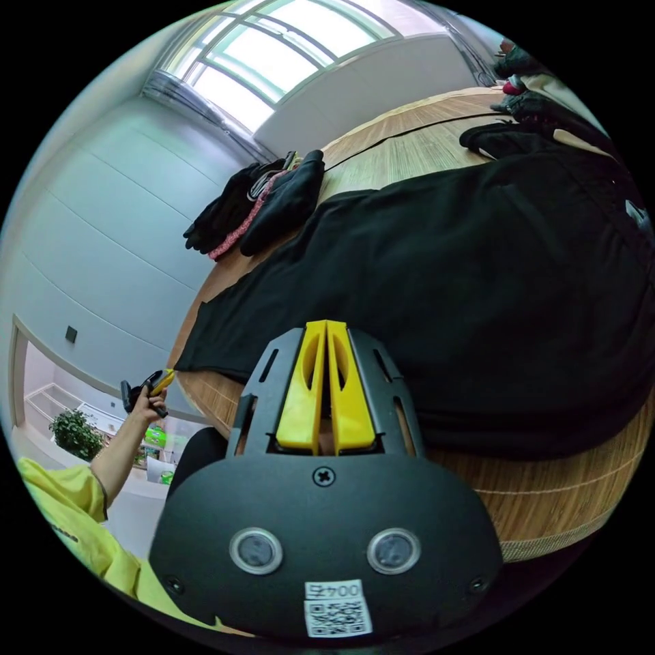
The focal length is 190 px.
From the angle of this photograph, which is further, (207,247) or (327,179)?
(207,247)

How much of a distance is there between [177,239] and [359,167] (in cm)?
167.0

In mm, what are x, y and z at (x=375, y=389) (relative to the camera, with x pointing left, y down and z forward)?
(-19, 23, 77)

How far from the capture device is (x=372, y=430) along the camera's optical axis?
6.3cm

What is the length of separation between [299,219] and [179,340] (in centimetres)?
78.2

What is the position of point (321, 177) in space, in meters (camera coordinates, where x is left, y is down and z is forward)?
(0.026, -0.478, 0.471)

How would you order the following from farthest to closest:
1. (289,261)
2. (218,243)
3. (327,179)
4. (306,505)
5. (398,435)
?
(218,243) → (327,179) → (289,261) → (398,435) → (306,505)

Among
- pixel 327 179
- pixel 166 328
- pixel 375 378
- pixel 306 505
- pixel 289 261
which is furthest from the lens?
pixel 166 328

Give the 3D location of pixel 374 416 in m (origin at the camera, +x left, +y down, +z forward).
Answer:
(-0.017, 0.031, 0.067)

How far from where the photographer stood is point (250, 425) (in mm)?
67

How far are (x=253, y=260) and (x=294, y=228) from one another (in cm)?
17.7

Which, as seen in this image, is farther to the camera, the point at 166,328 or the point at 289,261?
the point at 166,328

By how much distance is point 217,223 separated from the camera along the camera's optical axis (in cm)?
69.8

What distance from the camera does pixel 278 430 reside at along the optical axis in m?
0.062

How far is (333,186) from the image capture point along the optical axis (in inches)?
16.62

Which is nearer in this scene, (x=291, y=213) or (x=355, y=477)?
(x=355, y=477)

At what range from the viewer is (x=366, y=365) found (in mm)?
88

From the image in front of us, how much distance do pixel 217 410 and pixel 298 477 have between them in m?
0.300

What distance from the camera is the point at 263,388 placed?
7.7 centimetres

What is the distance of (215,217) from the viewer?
26.72 inches

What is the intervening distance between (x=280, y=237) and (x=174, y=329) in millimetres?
1338

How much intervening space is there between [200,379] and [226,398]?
15.6 cm

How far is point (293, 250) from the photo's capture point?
301 mm
